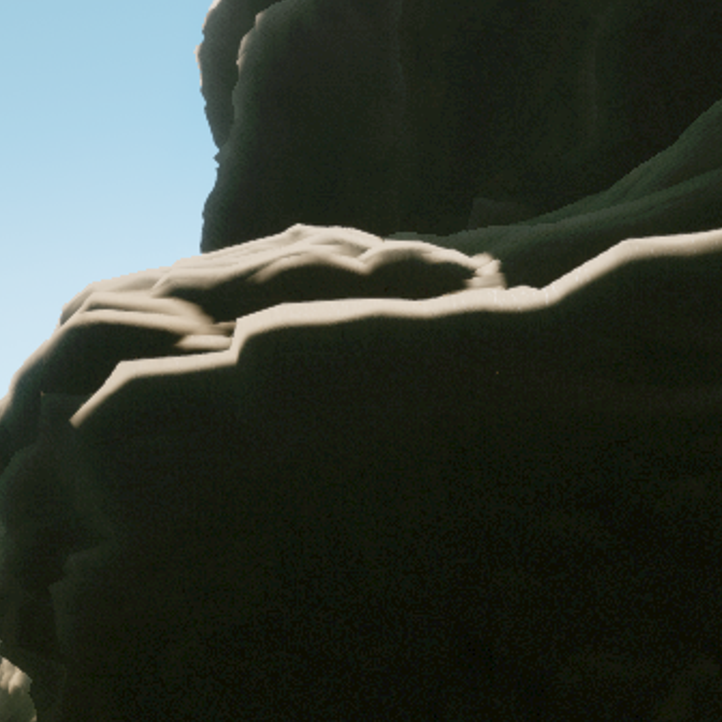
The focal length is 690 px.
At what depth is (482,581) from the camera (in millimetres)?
6937

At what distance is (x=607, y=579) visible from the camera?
278 inches

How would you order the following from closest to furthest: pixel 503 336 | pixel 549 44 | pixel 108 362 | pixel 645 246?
pixel 645 246 → pixel 503 336 → pixel 108 362 → pixel 549 44

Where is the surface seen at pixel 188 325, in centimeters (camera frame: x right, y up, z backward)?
(-217, 37, -968)

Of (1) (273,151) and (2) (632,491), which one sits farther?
(1) (273,151)

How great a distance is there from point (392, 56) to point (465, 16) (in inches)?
146

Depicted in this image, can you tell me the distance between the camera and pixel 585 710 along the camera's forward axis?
7128mm

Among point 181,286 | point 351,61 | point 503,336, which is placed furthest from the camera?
point 351,61

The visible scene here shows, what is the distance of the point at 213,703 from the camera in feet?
25.4

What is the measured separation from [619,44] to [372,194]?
9.91 meters

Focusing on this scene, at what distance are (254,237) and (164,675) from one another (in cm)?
2131

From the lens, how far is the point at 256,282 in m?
10.2

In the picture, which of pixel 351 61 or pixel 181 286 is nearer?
pixel 181 286

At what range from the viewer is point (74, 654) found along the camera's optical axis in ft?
27.1

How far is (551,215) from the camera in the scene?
18.1m

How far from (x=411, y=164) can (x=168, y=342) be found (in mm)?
17295

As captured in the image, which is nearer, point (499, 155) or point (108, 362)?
point (108, 362)

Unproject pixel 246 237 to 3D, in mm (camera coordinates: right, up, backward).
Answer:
(-3995, 4316, -27698)

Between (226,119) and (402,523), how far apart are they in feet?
179

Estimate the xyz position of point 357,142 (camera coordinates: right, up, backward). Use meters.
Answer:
(0.14, 7.77, -27.33)

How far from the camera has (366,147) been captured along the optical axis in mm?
27471

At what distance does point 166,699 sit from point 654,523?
6012 millimetres

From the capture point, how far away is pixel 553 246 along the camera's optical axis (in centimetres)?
1023
